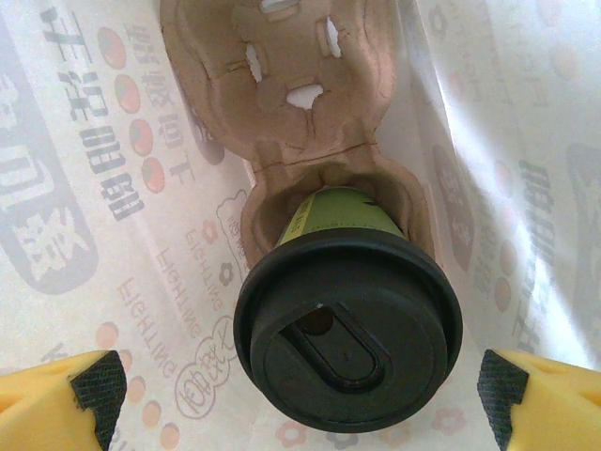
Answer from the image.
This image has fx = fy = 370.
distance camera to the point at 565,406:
65 mm
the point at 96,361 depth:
84 mm
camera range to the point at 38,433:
66 mm
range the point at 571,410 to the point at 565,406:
1 mm
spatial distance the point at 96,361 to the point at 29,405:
18 mm
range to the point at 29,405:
65 mm
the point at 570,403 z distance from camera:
65 mm
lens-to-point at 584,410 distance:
62 mm
